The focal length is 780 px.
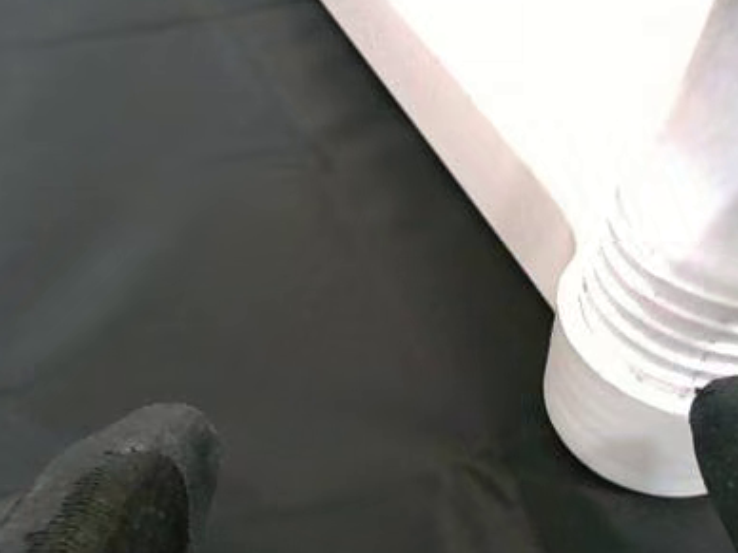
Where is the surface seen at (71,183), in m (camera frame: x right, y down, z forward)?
(-0.091, -0.028, 0.244)

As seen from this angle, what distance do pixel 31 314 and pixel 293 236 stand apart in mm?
73

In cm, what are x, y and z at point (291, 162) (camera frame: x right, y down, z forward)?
(-2.4, -3.6, 25.0)

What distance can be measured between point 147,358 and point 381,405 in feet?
0.20

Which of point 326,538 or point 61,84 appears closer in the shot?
point 326,538

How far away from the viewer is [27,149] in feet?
0.84

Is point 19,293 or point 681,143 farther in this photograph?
point 19,293

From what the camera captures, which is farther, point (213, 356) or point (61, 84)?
point (61, 84)

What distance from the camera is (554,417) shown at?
0.17 m

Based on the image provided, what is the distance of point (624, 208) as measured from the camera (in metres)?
0.13

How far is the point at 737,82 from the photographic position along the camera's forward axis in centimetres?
9.7

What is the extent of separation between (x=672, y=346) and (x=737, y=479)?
0.05 meters

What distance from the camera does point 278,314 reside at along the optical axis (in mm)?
207

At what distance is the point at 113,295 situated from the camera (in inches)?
8.34

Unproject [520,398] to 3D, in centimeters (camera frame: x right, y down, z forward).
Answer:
(3.7, 3.0, 18.8)

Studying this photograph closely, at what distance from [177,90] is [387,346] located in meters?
0.14

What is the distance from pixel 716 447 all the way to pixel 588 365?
0.06 meters

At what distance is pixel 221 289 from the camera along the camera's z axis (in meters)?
0.21

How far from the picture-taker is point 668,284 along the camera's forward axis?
0.12 metres

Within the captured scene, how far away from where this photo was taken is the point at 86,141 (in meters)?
0.26

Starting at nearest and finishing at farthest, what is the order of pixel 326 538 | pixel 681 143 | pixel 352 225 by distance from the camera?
pixel 681 143 → pixel 326 538 → pixel 352 225

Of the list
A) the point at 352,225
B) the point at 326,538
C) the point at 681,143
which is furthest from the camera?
the point at 352,225

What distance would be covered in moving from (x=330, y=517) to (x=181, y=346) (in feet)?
0.20
